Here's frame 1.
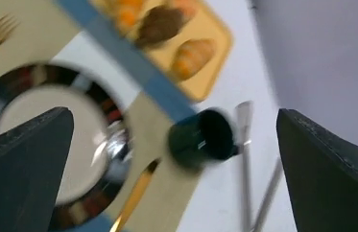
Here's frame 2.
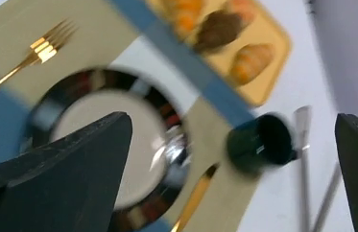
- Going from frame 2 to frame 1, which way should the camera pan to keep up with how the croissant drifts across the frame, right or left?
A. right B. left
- B
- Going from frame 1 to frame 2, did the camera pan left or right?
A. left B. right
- A
